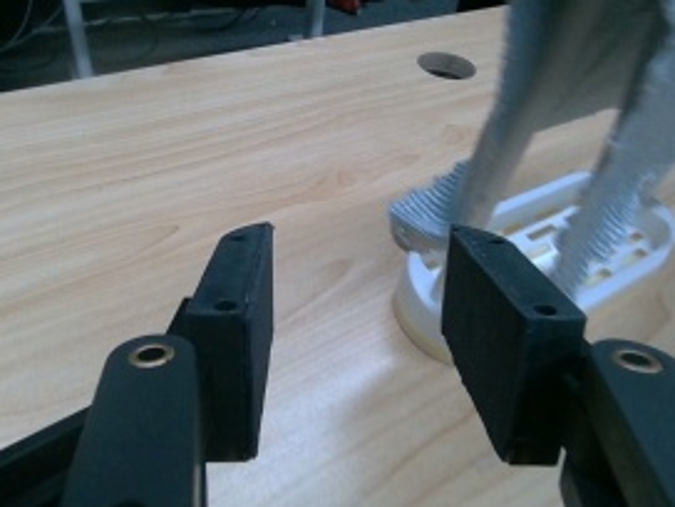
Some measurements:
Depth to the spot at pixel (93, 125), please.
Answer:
About 0.330 metres.
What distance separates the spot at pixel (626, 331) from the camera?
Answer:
About 0.267 metres.
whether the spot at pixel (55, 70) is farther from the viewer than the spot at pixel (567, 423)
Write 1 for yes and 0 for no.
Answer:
1
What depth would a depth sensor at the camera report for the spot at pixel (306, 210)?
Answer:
About 0.300 metres.
